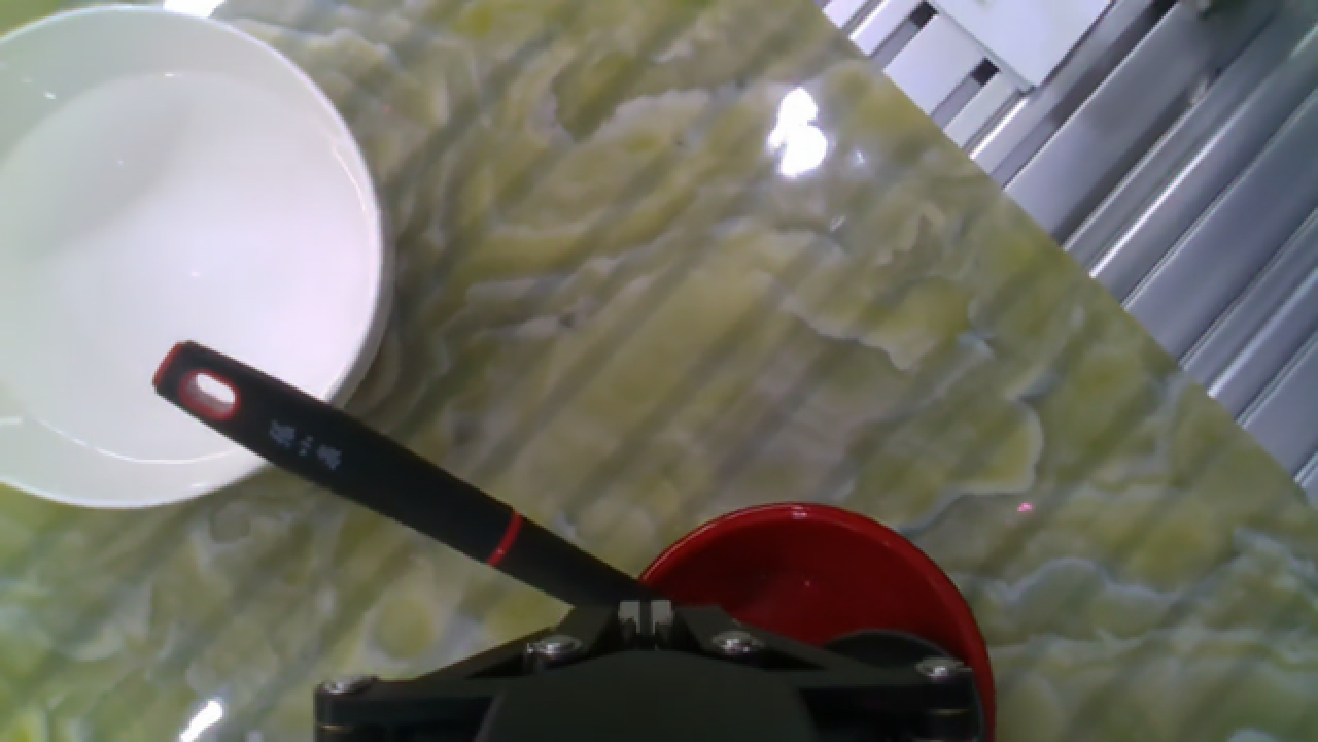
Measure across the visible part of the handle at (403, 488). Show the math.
Physical size: about 2.3 cm
Opposite edges: (390, 515), (419, 456)
Size in the image = sqrt((419 - 390)^2 + (515 - 456)^2) = 66 px
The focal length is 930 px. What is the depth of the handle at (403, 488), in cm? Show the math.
Distance from the camera = focal length * physical size / size in the image = 930 * 2.3 / 66 = 32.4 cm
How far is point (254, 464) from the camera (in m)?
0.34
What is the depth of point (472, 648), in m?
0.42
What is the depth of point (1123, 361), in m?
0.44
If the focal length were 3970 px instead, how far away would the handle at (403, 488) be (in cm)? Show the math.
Distance from the camera = focal length * physical size / size in the image = 3970 * 2.3 / 66 = 138.3 cm
